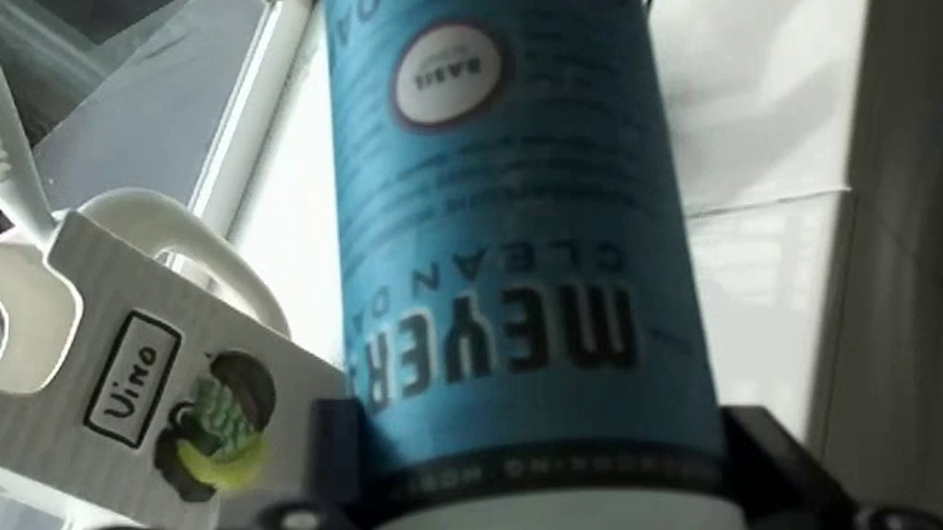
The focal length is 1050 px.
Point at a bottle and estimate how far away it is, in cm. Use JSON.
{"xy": [545, 503], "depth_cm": 13.0}
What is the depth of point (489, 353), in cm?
13.9
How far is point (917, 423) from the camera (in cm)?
39.7
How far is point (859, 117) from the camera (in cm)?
40.2
